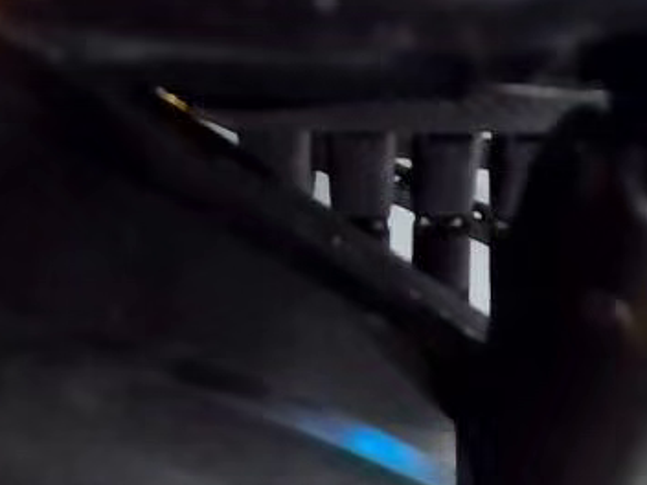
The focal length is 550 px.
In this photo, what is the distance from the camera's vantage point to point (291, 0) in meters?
0.050

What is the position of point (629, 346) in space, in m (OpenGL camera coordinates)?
(0.028, -0.009, -0.046)

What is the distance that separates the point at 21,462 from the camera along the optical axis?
0.330 ft

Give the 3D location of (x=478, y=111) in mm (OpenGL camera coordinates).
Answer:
(18, 15, -62)

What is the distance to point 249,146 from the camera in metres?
0.093

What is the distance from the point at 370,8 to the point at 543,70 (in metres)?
0.017

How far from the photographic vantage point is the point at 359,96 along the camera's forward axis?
0.060m

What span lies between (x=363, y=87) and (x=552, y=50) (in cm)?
2.0

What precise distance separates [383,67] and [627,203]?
0.087 feet

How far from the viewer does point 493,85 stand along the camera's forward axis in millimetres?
54

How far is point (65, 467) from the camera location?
10.1cm

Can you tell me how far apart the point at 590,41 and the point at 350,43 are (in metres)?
0.022

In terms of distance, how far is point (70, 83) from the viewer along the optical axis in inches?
3.33

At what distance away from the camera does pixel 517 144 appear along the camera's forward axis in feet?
0.278

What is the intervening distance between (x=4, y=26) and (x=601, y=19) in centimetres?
6.7

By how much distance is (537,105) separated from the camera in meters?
0.058

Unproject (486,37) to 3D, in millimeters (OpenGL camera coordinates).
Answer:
(15, 18, -47)
